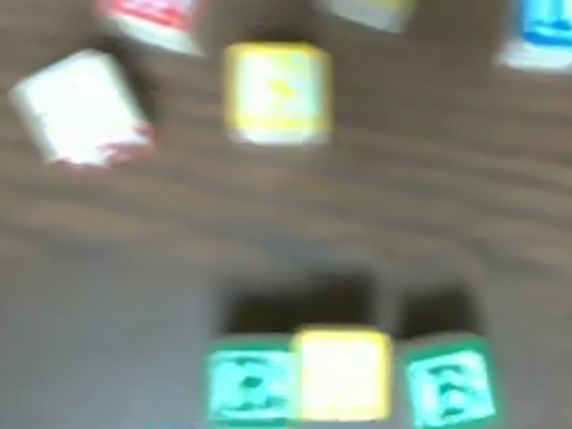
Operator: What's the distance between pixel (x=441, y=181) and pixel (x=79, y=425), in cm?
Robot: Just about 17 centimeters.
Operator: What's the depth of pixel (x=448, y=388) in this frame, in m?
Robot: Somewhere near 0.26 meters.
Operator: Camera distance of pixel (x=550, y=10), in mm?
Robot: Its depth is about 265 millimeters.
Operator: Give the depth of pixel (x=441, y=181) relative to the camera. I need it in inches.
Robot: 11 inches or so.
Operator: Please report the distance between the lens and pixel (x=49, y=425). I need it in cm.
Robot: 29 centimeters or so.
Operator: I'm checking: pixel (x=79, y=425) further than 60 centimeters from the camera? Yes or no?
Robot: no
